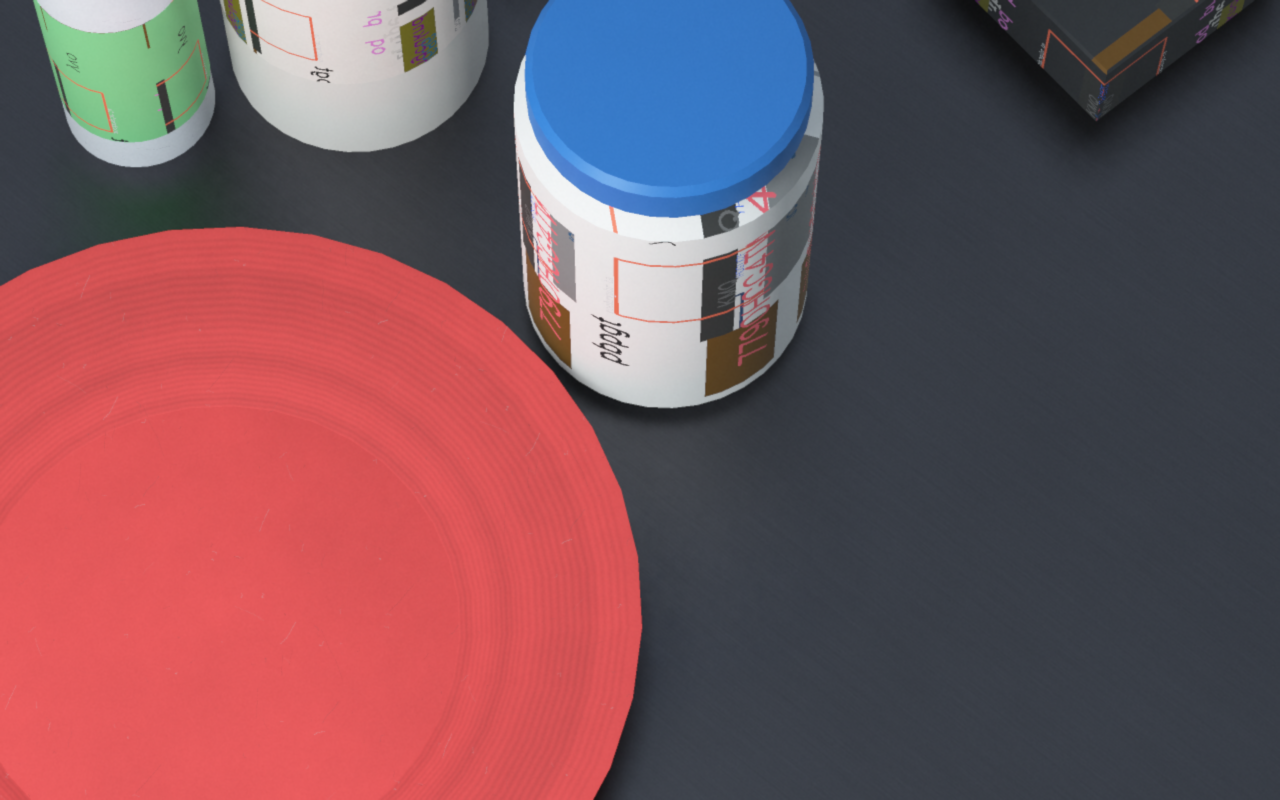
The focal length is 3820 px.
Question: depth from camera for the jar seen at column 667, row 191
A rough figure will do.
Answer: About 96 centimetres

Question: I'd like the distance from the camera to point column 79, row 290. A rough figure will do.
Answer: About 107 centimetres

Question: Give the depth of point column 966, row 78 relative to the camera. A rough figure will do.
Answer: About 111 centimetres

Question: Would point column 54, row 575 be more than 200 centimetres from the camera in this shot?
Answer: Nope

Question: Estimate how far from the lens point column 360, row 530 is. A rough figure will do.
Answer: About 105 centimetres

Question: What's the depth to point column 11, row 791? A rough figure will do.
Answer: About 102 centimetres

